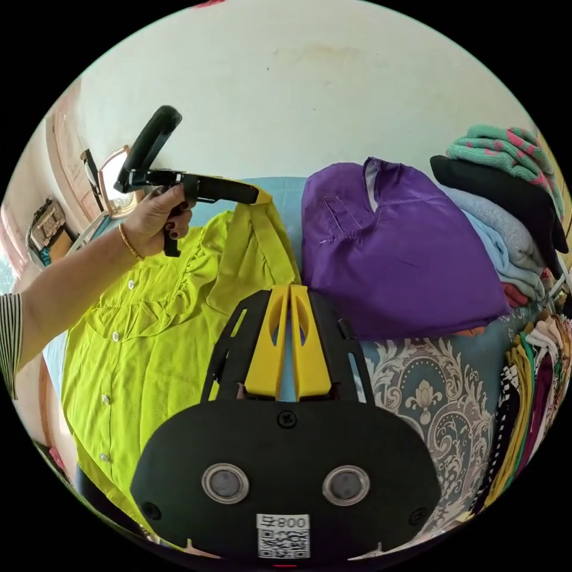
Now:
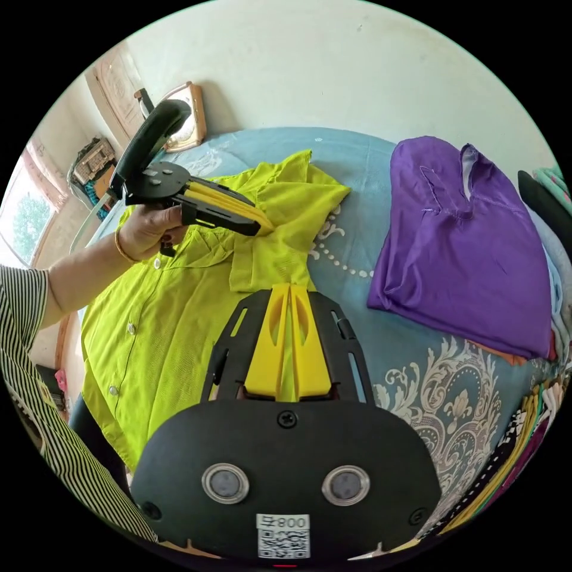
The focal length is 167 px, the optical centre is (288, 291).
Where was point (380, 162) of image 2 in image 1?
[294, 203]
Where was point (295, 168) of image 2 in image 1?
[216, 230]
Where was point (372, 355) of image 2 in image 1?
hidden
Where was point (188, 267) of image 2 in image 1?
[141, 338]
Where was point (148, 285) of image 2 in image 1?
[110, 358]
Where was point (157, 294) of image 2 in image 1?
[119, 365]
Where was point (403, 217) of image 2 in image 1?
[309, 253]
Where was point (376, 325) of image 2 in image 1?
hidden
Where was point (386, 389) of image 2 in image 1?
hidden
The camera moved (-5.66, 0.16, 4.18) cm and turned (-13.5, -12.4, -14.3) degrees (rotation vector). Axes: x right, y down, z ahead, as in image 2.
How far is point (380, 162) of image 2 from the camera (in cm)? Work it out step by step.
Same point in image 1: (294, 203)
Lens distortion: too large to triangulate
Depth by eye: about 32.8 cm
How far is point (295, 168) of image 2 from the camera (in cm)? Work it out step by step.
Same point in image 1: (216, 230)
Lens distortion: too large to triangulate
Depth by eye: about 29.5 cm
